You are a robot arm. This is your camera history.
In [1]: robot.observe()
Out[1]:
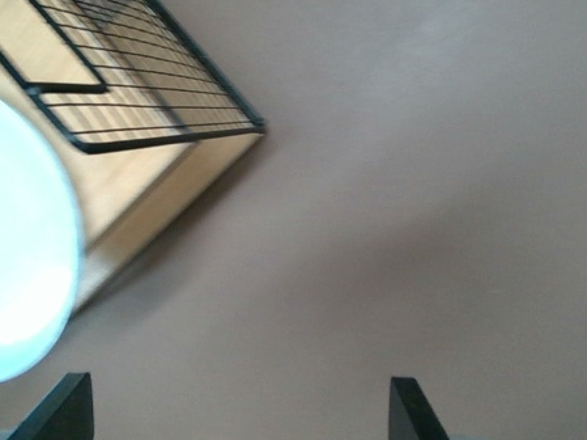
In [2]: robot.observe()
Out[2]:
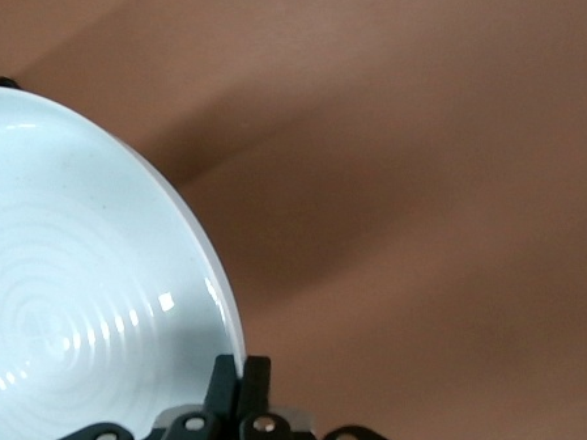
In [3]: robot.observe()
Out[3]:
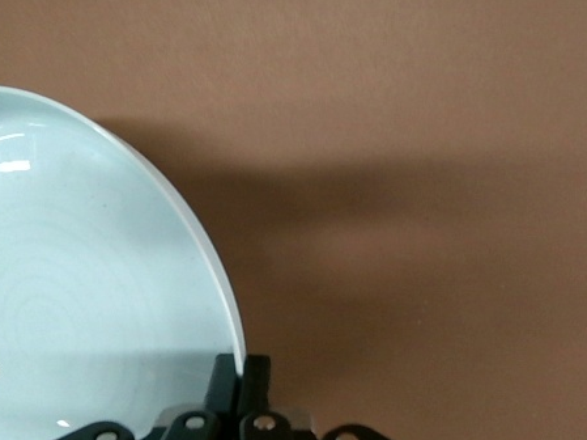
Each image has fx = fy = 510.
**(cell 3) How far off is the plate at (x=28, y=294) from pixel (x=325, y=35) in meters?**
0.165

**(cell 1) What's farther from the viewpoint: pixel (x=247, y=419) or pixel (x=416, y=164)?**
pixel (x=247, y=419)

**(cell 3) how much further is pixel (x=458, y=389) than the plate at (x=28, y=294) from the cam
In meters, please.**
0.055

